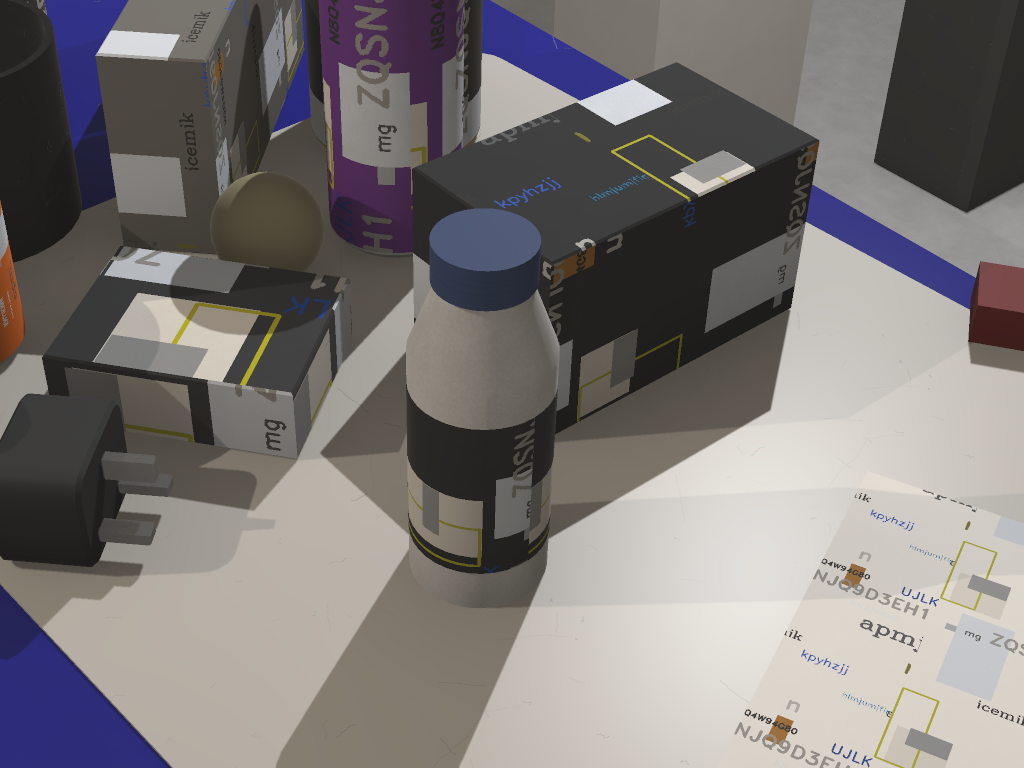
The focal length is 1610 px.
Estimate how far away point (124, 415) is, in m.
0.545
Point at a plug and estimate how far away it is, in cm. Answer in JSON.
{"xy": [70, 481], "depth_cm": 47.7}
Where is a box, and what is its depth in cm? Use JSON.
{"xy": [639, 224], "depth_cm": 52.4}
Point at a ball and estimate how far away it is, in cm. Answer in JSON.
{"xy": [268, 223], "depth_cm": 58.9}
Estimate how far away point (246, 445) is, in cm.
54.2
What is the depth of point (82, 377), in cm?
53.7
